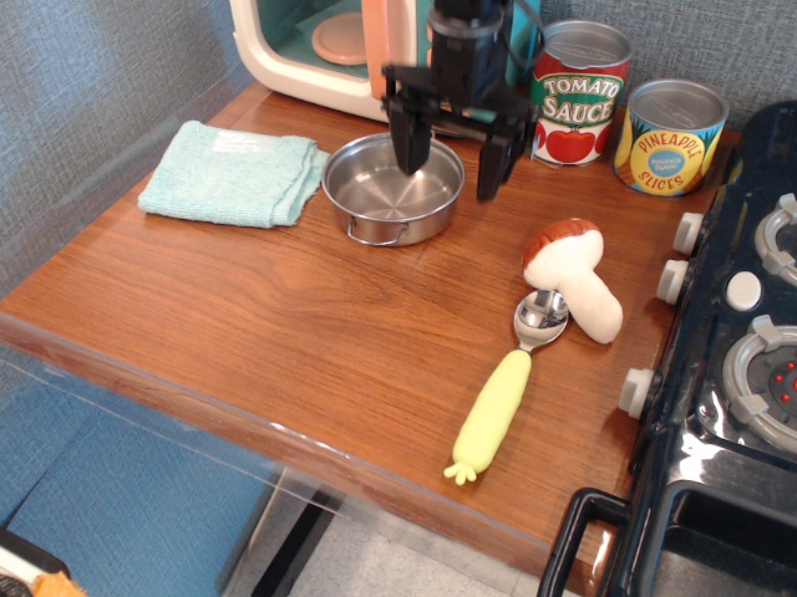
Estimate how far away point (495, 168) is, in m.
0.443
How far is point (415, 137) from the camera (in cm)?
46.7
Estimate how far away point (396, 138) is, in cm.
46.8
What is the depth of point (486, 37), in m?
0.393
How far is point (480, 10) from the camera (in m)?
0.384
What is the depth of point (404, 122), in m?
0.455
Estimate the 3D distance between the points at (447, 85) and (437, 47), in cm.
2.2
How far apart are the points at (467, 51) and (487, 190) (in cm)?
8.8
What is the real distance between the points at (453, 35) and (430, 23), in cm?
1.7
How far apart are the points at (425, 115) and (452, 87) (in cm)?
3.6
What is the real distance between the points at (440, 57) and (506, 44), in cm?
4.5
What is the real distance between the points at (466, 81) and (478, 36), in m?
0.030
